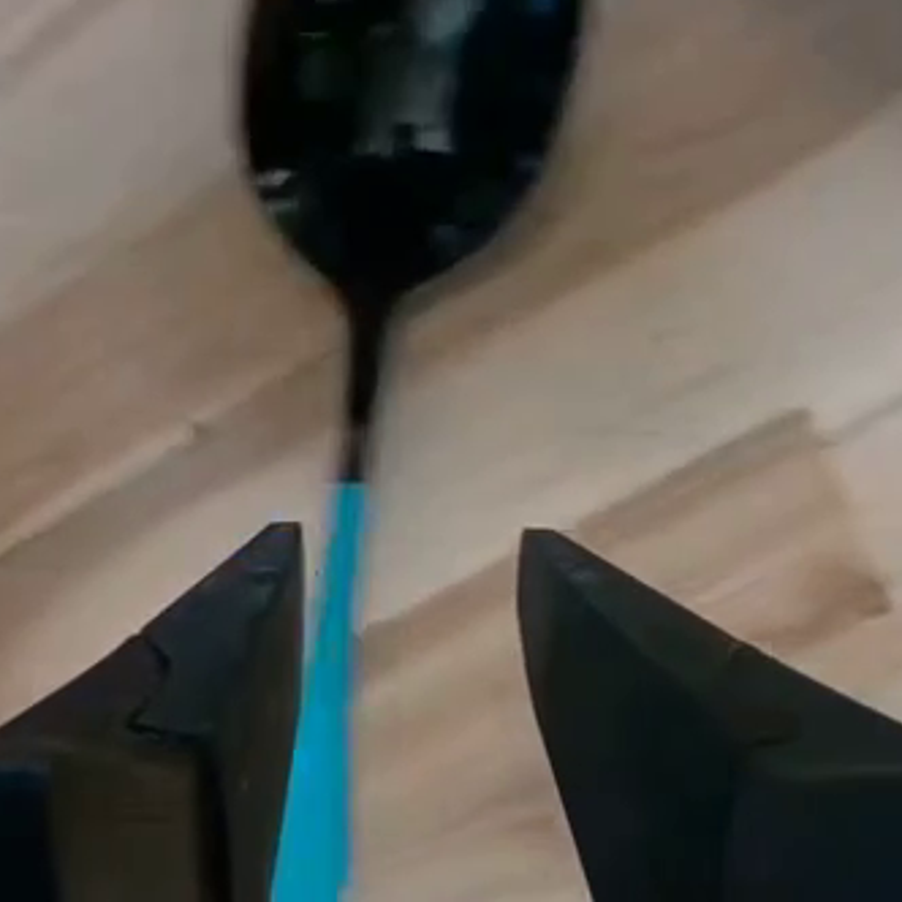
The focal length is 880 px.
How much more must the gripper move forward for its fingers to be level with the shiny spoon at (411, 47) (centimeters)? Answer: 0.7
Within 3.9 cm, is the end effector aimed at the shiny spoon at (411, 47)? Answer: No.
